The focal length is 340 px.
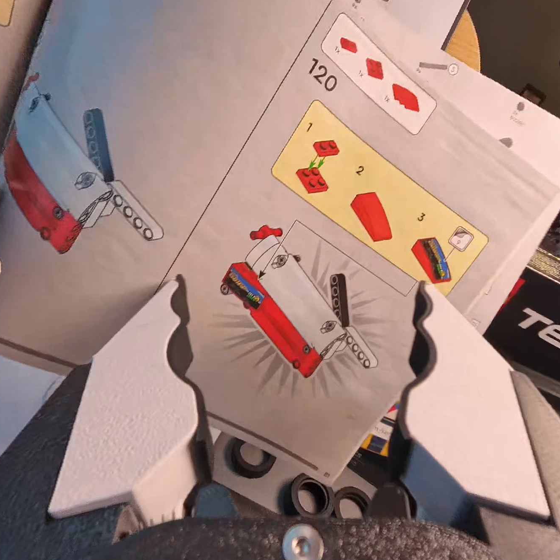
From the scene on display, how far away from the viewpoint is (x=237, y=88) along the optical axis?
0.484 feet

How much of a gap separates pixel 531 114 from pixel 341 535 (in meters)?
0.180

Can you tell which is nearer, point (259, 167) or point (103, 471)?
point (103, 471)

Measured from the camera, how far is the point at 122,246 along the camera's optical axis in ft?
0.482

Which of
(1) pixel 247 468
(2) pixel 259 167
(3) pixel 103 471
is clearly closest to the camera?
(3) pixel 103 471

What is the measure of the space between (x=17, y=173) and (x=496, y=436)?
0.188 meters

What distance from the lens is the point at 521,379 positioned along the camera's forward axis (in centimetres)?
7.6

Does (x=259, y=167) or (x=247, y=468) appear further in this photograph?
(x=247, y=468)

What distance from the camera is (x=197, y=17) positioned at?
0.486 ft

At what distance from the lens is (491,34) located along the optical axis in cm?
285.4

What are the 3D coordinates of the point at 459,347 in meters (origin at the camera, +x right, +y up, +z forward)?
(0.049, -0.019, 0.088)

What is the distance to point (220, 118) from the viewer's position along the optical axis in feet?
0.483

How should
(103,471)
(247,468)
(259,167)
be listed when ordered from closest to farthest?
(103,471)
(259,167)
(247,468)

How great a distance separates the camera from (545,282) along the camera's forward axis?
19.0 cm

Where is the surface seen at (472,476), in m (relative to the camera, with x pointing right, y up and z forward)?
(0.036, -0.036, 0.056)

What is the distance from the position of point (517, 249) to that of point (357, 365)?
0.298 ft

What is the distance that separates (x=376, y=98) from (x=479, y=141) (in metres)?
0.049

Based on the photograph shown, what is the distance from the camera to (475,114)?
5.84 inches

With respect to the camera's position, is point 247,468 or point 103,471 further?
point 247,468

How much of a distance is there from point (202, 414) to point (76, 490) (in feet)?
0.080

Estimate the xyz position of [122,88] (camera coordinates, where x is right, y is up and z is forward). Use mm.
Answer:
(-61, 74, 148)

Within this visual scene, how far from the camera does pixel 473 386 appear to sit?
0.248 feet
